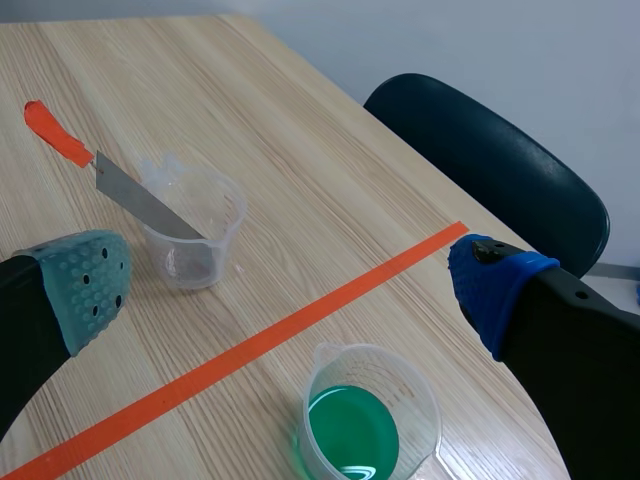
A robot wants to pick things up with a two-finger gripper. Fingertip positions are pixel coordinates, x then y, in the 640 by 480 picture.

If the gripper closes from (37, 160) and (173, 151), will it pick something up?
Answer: Yes

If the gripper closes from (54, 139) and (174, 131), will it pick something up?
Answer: No

